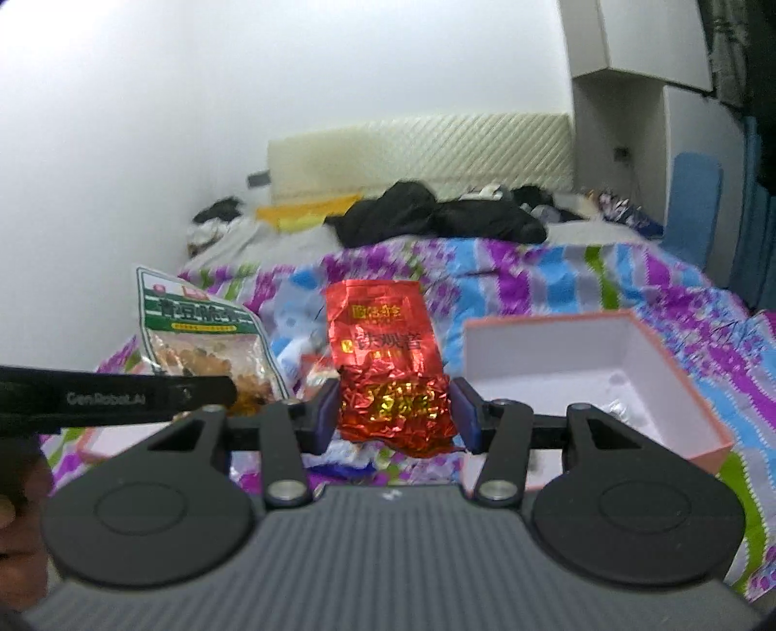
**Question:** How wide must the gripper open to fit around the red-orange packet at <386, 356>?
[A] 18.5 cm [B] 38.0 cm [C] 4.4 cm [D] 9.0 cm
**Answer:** C

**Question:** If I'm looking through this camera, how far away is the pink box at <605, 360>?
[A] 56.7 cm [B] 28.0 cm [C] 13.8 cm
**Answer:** A

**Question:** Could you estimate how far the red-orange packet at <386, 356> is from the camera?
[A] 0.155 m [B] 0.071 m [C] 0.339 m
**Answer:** A

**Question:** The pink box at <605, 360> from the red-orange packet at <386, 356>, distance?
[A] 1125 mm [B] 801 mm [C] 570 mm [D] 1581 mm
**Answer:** C

